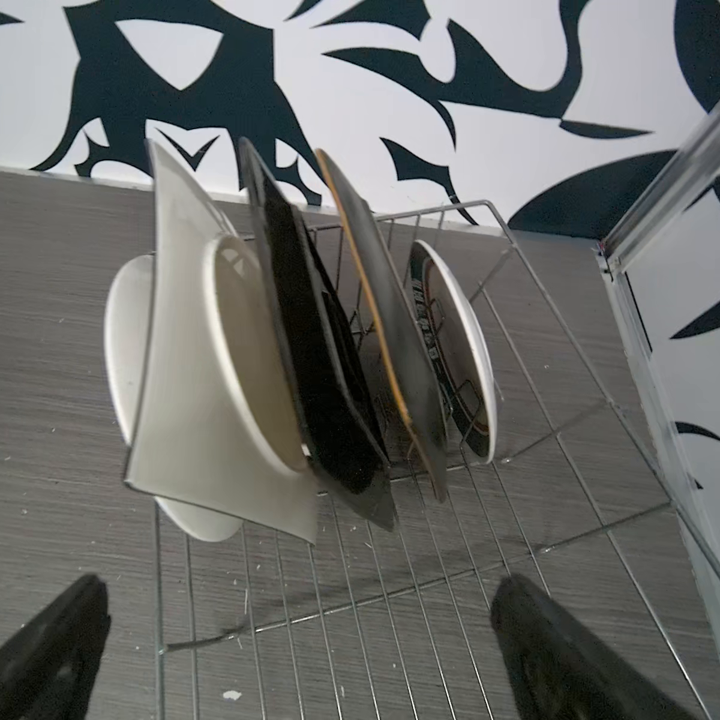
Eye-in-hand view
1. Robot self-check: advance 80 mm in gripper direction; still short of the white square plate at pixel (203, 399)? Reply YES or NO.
YES
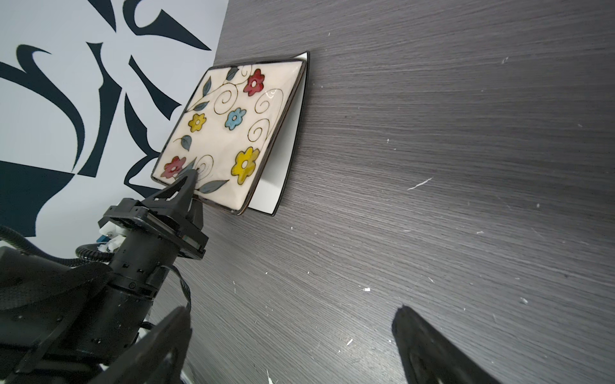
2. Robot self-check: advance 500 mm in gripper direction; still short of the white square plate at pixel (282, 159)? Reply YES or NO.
NO
